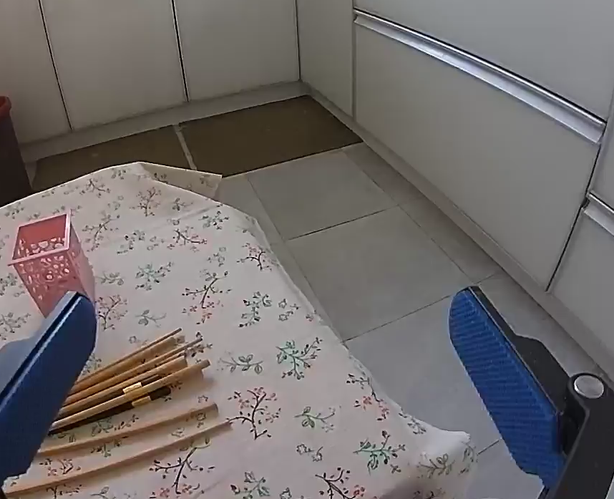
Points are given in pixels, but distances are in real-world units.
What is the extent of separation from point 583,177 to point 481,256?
1.214 feet

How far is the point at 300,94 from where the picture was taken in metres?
1.533

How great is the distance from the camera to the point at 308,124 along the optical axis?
1.382 meters

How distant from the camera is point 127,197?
652 millimetres

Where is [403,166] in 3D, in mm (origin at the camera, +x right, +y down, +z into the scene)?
(251, -208, 1104)

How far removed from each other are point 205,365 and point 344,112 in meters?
0.983

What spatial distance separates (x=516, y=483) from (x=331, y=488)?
0.392 m

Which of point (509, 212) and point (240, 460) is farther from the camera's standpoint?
point (509, 212)

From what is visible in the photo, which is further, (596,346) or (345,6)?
(345,6)

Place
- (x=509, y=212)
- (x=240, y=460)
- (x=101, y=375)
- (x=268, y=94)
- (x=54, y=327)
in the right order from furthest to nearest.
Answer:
(x=268, y=94) → (x=509, y=212) → (x=101, y=375) → (x=240, y=460) → (x=54, y=327)

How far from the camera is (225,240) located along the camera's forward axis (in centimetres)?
58.1

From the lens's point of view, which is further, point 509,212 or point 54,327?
point 509,212

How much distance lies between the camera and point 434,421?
644 mm

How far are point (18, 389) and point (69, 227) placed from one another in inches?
17.27

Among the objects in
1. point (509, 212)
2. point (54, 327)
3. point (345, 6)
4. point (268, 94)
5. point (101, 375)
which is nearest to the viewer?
point (54, 327)

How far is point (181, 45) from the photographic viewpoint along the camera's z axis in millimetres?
1225

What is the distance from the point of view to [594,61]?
46.2cm

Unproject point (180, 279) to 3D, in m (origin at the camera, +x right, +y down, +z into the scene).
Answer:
(-0.154, 0.040, 0.530)

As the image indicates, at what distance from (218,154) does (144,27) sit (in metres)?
0.459

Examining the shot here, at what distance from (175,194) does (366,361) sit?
41.8 cm

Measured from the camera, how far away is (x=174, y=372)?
16.92 inches

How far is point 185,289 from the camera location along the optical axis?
1.694 ft

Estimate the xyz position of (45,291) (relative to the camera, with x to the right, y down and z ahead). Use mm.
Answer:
(-295, 58, 442)
